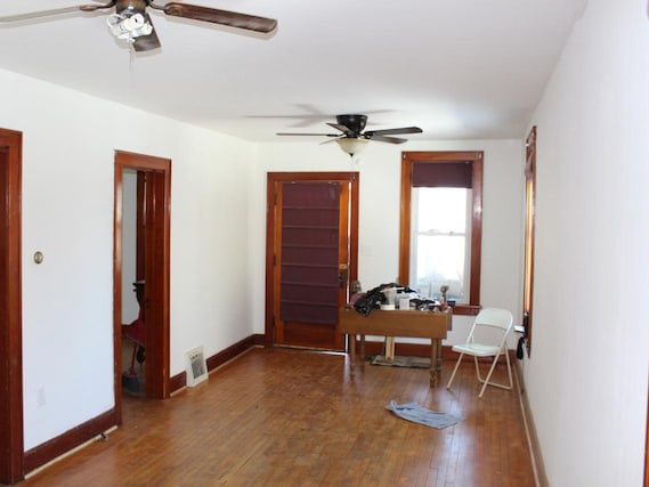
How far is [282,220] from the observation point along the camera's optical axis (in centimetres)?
754

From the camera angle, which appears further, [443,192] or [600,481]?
[443,192]

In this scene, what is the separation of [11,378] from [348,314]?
3182 millimetres

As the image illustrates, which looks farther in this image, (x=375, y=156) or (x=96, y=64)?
(x=375, y=156)

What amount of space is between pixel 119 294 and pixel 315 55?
8.52 ft

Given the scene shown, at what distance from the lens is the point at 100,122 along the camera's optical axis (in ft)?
15.2

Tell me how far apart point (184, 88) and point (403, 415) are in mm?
3081

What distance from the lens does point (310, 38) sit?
3025 mm

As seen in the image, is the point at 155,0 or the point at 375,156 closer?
the point at 155,0

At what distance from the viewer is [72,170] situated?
4.32 meters

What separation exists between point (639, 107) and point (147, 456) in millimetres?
3786

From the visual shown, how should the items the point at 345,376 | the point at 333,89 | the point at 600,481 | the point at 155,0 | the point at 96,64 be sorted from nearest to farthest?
the point at 600,481 < the point at 155,0 < the point at 96,64 < the point at 333,89 < the point at 345,376

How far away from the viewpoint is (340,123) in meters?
5.40

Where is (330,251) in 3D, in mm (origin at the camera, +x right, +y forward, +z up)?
(67, 7414, -95)

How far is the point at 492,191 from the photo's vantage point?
22.9ft

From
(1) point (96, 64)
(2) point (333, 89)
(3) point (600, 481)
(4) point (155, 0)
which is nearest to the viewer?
(3) point (600, 481)

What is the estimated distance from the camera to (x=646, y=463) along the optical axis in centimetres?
141

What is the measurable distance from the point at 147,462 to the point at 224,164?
346cm

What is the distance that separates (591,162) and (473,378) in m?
4.48

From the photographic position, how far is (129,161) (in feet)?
16.2

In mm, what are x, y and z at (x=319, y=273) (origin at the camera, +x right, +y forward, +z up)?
(-55, 7434, -353)

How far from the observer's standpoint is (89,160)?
4.50 m

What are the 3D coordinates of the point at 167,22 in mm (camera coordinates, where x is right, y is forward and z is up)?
(-716, 2832, 1007)
